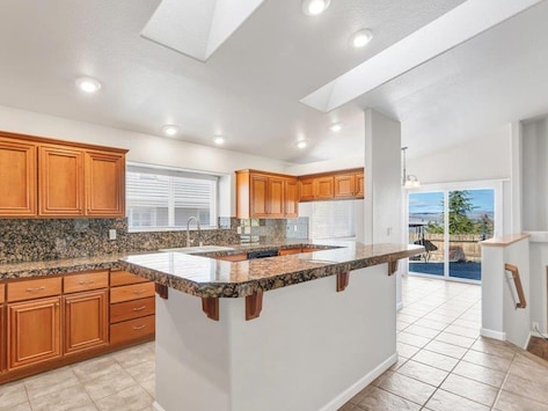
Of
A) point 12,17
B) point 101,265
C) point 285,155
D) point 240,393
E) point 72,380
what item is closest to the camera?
point 240,393

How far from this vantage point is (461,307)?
472cm

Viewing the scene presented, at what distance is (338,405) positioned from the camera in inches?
83.7

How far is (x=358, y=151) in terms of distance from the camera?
220 inches

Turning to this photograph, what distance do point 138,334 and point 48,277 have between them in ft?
3.52

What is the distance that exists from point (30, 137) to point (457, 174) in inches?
280

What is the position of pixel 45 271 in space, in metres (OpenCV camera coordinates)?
(-2.01, 0.58, 2.57)

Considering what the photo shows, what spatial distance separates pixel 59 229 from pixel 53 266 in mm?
634

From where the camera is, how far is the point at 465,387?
2.46m

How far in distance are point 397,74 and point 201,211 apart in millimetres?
3140

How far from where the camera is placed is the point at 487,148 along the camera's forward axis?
618 cm

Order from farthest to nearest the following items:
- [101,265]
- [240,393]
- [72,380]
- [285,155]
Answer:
[285,155] → [101,265] → [72,380] → [240,393]

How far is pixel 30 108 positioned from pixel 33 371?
243cm

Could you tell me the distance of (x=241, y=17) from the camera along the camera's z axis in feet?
6.96

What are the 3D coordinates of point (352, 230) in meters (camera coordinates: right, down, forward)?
(1.34, 0.44, 5.28)

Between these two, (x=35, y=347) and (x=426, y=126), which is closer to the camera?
(x=35, y=347)

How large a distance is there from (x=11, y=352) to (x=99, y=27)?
263 cm

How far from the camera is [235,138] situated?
14.2 feet

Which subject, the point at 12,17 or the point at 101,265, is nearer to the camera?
the point at 12,17

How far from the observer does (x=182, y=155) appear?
426cm

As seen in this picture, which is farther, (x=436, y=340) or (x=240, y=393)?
(x=436, y=340)

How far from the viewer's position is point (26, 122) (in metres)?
2.92

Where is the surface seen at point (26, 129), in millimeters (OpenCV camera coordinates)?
(-2464, -758, 2919)
